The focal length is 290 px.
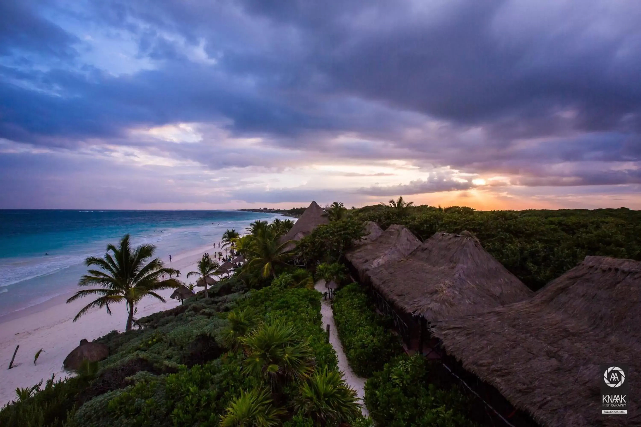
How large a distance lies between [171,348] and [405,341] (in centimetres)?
721

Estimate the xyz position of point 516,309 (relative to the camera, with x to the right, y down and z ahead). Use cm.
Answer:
(461, 227, 687)

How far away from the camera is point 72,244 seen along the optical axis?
4347 cm

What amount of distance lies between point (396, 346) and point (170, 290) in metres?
20.1

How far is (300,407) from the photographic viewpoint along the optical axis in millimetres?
5477

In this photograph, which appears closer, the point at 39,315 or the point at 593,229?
the point at 593,229

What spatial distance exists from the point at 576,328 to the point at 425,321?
3.46 metres

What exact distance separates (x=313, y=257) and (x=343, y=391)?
12.3m

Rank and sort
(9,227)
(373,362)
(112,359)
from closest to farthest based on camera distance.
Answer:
(373,362) < (112,359) < (9,227)

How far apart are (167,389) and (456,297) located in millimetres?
7371

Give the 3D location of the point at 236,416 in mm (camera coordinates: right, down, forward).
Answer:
(-1434, 3481, 5004)

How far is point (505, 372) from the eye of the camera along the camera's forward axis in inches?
210

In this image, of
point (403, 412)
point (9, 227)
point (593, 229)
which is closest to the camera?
point (403, 412)

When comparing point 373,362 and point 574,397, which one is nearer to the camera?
point 574,397

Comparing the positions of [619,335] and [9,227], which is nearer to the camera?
[619,335]

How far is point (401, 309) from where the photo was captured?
8.48 meters

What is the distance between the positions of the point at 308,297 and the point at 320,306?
22.5 inches

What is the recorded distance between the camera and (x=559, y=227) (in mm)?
16391

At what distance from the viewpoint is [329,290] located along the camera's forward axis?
14.8m

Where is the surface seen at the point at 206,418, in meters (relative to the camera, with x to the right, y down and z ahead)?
(-2.24, 4.04, 5.77)

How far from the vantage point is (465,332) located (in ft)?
21.4

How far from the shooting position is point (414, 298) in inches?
336

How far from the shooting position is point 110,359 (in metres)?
10.0
